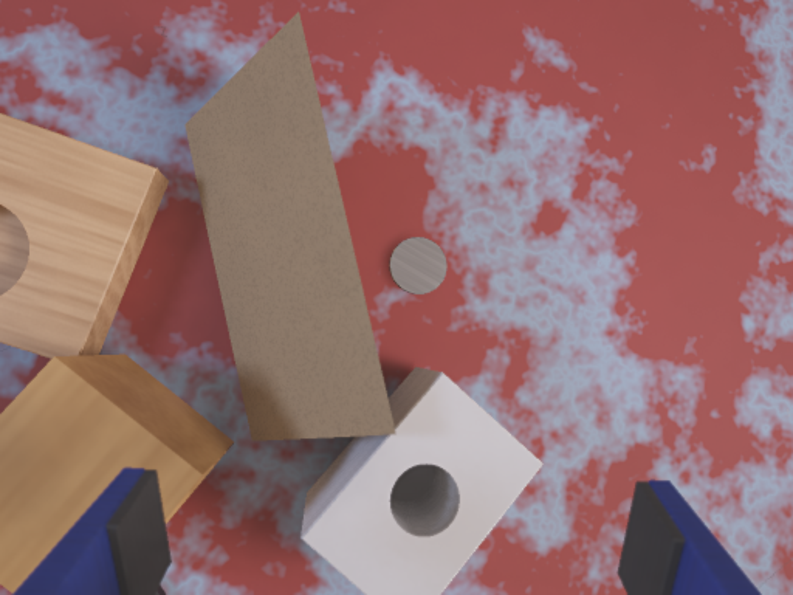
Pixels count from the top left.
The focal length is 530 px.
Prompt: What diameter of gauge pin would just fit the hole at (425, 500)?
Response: 0.8 inches.

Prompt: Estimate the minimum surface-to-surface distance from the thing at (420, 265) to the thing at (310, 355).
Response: 0.7 inches.

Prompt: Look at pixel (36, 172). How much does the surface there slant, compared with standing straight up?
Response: 90°.

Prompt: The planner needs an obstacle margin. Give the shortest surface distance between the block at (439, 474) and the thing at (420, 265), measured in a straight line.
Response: 1.1 inches.

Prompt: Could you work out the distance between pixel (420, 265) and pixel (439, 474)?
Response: 3.1 inches.

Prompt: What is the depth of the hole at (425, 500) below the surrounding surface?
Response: 1.4 inches.

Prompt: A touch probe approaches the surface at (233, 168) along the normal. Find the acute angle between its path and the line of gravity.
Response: 51°.

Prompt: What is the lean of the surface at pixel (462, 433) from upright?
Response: 90°.

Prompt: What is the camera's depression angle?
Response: 81°.

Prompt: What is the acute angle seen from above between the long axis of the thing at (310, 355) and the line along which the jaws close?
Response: 75°.

